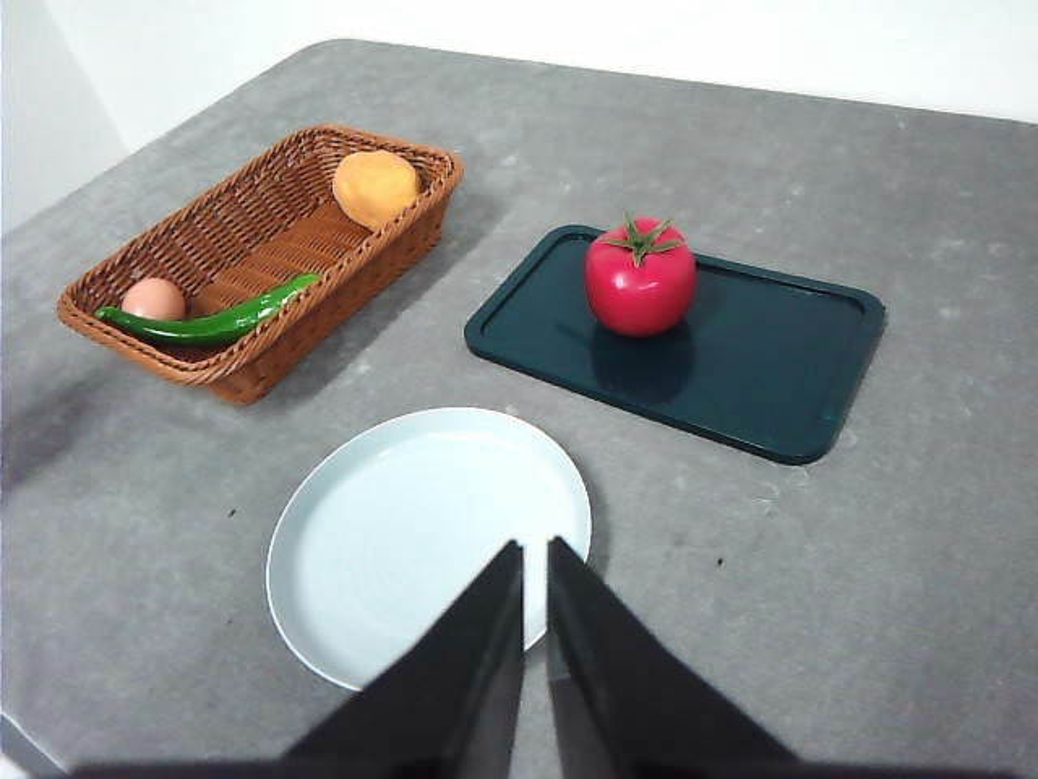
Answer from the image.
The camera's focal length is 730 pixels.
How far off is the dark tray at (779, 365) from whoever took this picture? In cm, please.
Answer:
It's roughly 48.2 cm from the lens.
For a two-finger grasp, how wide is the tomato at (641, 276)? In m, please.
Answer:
Best guess: 0.073 m.
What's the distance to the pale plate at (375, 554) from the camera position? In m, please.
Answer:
0.423 m, roughly.
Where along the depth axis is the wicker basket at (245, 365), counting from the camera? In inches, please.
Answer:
Looks like 19.1 in.
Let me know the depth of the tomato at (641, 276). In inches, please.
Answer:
That's 18.4 in.
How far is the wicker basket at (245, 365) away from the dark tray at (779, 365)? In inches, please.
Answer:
Around 13.9 in.
